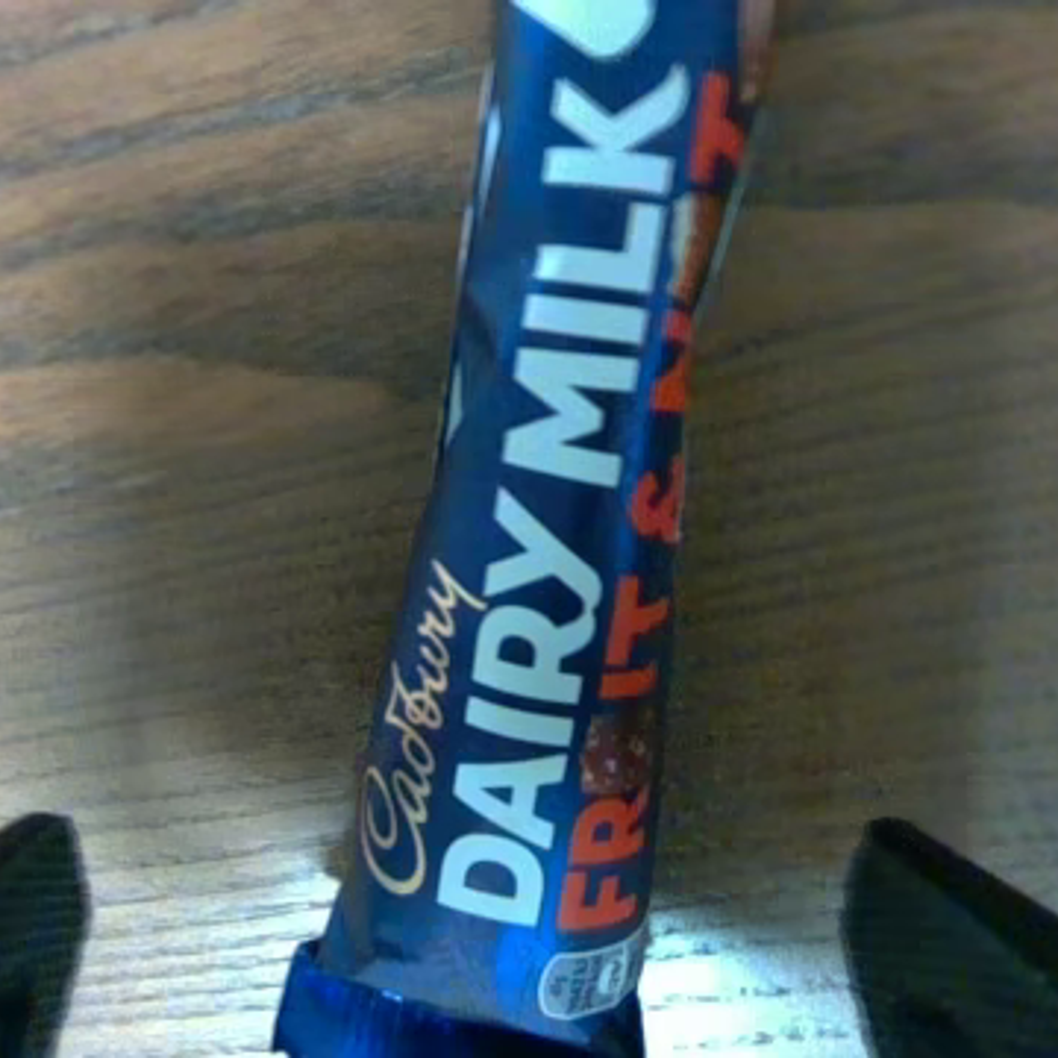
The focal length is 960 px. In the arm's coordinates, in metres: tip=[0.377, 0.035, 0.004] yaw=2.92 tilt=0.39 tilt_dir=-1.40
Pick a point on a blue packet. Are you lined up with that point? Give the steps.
Blue packet: pixel (471, 959)
Where the gripper would land: (447, 867)
Offset right in the picture ≈ 0.003 m
Offset up in the picture ≈ -0.005 m
Picture right, in the arm's axes = (cos(yaw), sin(yaw)) = (cos(2.92), sin(2.92)) = (-0.976, 0.220)
Picture up, in the arm's axes = (-sin(yaw), cos(yaw)) = (-0.220, -0.976)
Move = offset right × picture right + offset up × picture up = 0.003 × (-0.976, 0.220) + (-0.005) × (-0.220, -0.976) = (-0.002, 0.006) m
New position = tip + move = (0.377, 0.035) + (-0.002, 0.006) = (0.375, 0.041) m
Length of the move = √((-0.002)² + 0.006²) = 0.006 m
Lined up (within 0.02 m)? 0.006 < 0.02, so yes
